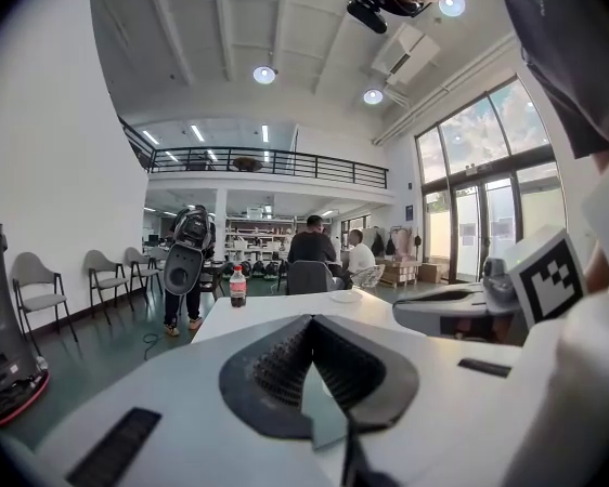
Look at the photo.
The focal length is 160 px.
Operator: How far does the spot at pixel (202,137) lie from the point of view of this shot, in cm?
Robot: Looks like 495.8 centimetres.
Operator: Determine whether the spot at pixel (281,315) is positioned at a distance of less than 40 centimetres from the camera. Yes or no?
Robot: No
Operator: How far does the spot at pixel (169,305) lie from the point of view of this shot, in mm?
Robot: The depth is 1305 millimetres.
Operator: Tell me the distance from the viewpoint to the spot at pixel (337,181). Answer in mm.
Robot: That's 4391 millimetres.
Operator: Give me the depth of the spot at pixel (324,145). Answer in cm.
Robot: The depth is 464.1 centimetres.
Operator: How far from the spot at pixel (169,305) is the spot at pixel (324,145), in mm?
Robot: I'd say 5367 millimetres.
